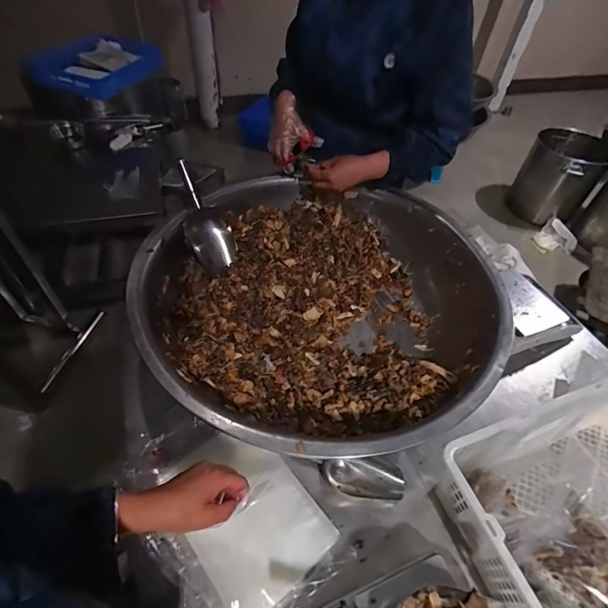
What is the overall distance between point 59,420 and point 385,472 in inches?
57.71

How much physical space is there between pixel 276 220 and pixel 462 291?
494mm

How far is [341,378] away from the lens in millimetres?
776

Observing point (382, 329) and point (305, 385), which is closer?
point (305, 385)

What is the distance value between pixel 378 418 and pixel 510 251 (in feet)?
2.15

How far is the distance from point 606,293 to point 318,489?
1940 millimetres

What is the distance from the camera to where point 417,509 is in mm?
673

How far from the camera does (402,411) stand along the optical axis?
25.63 inches

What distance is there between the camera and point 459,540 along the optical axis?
660 millimetres

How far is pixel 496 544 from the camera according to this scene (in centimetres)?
49.3

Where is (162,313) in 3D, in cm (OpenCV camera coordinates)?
(-28.6, 1.9, 75.7)

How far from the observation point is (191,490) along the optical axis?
1.531ft

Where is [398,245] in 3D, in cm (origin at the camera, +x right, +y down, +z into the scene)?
(26.1, -16.2, 103.3)

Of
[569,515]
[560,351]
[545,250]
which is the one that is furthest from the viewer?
[545,250]

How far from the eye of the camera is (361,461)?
70.1 centimetres

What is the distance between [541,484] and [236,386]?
0.53 m

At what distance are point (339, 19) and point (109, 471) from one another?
100.6cm

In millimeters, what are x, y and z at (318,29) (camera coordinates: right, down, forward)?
(33, -617, 845)

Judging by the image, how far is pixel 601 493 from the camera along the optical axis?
2.250 ft

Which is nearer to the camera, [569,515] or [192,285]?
[569,515]

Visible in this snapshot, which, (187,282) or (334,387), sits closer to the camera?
(334,387)

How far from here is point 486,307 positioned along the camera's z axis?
0.77 metres

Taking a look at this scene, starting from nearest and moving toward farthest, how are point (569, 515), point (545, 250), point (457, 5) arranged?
point (569, 515) → point (457, 5) → point (545, 250)
